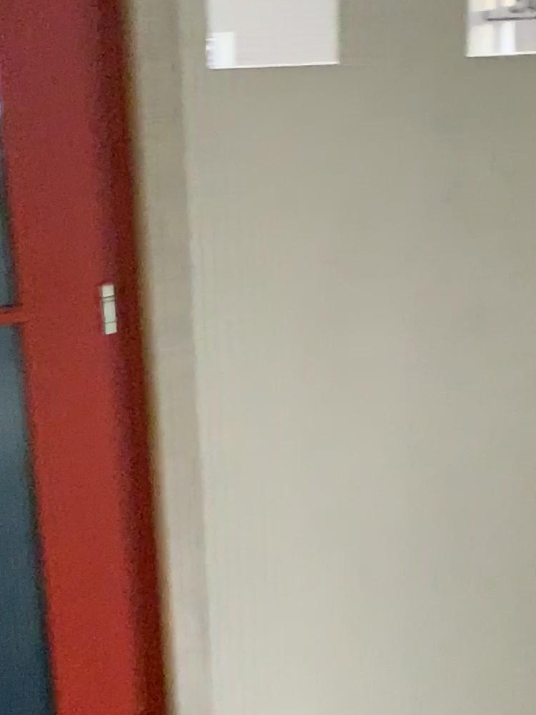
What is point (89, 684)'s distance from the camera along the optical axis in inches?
84.7

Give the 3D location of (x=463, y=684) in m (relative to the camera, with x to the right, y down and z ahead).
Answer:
(0.38, 0.64, 2.22)

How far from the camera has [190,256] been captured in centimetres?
195

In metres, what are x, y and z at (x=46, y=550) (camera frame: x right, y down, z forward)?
(-0.41, 0.36, 2.07)

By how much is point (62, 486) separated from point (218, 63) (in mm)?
791

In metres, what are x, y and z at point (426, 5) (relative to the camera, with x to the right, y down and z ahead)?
(0.26, -0.58, 1.92)

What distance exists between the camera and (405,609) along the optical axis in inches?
85.1

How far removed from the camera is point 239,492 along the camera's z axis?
6.76 ft

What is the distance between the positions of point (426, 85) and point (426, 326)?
1.35 feet

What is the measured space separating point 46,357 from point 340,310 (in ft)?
1.73

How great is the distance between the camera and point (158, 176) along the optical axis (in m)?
1.89

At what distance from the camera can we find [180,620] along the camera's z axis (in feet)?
6.79

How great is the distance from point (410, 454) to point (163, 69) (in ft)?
2.66

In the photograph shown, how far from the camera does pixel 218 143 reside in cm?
192

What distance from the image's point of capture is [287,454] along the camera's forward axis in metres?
2.06

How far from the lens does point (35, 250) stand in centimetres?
196
